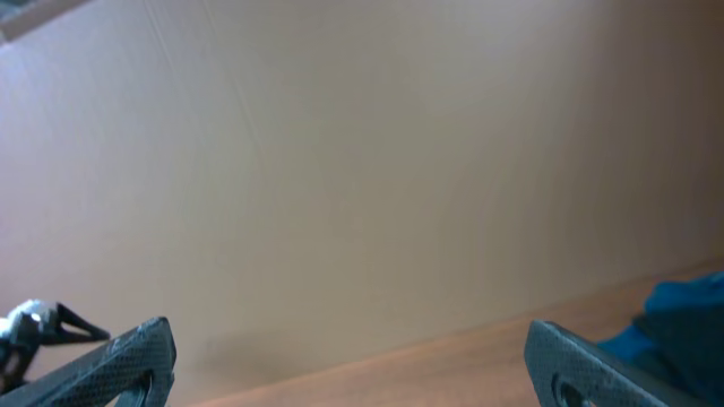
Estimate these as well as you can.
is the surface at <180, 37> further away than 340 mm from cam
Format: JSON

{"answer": true}

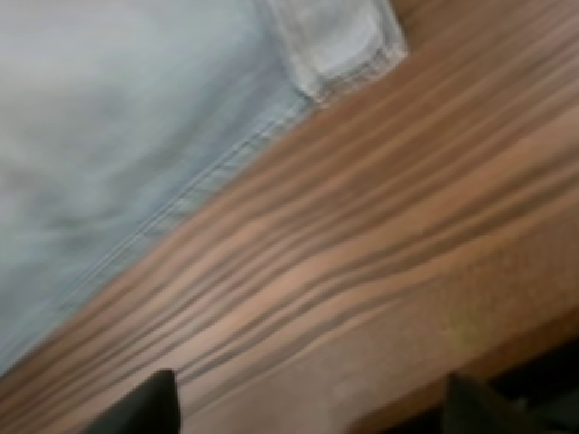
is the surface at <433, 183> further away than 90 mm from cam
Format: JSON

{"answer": true}

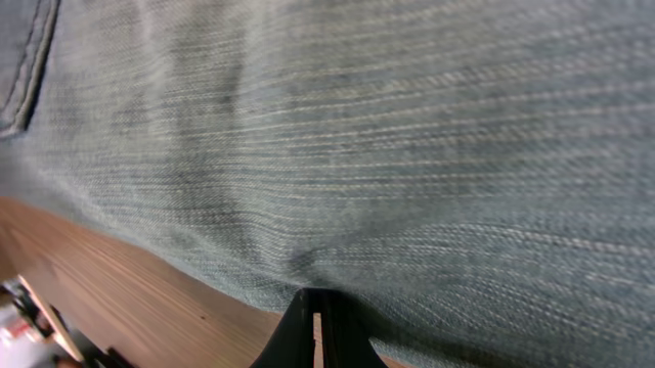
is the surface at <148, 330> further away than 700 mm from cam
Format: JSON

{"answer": false}

